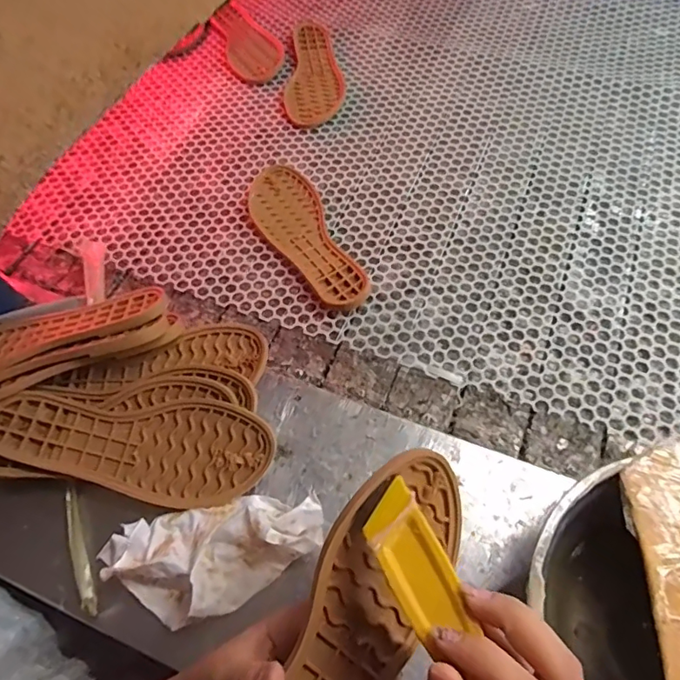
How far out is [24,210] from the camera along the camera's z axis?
60.6cm

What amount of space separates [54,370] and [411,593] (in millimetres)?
348

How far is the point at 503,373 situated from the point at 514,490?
120mm

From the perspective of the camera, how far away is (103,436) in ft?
1.306

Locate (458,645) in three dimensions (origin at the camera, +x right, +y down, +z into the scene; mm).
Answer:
(52, 133, 212)

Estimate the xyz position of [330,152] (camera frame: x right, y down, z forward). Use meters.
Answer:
(-0.012, -0.247, 0.644)

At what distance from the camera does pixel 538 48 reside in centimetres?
74.1

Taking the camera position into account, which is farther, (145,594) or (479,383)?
(479,383)

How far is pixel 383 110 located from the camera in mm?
683

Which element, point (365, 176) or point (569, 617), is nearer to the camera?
point (569, 617)

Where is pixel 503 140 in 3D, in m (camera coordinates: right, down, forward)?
(0.215, -0.263, 0.644)

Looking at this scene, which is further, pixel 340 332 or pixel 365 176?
pixel 365 176

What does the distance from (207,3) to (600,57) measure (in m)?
0.560

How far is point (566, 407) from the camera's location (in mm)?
457

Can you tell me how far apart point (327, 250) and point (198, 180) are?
20.7 centimetres

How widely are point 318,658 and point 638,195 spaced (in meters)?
0.598

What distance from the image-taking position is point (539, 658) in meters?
0.206

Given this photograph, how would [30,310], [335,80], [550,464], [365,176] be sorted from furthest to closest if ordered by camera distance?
[335,80]
[365,176]
[30,310]
[550,464]

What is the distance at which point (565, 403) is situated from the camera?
45.8 cm

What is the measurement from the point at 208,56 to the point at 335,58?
0.662 ft

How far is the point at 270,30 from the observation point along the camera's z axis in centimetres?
77.6

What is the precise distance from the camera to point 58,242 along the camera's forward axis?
22.82 inches

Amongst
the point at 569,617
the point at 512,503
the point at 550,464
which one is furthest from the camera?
the point at 550,464
